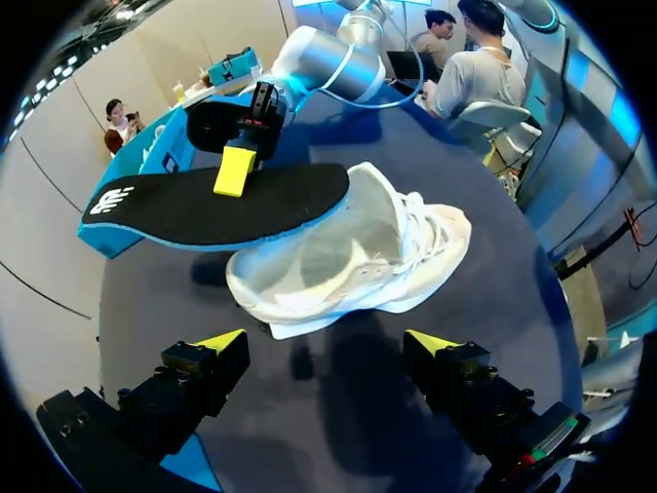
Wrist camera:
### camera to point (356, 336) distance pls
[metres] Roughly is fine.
Its depth is about 0.24 metres.

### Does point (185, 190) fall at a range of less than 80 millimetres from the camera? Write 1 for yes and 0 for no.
0

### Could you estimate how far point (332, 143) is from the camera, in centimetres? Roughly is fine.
Close to 41 centimetres.

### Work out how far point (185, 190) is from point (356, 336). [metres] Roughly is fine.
It comes to 0.23 metres.

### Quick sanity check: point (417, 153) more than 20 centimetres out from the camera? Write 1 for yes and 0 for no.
1

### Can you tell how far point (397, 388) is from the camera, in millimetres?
The depth is 206 millimetres.

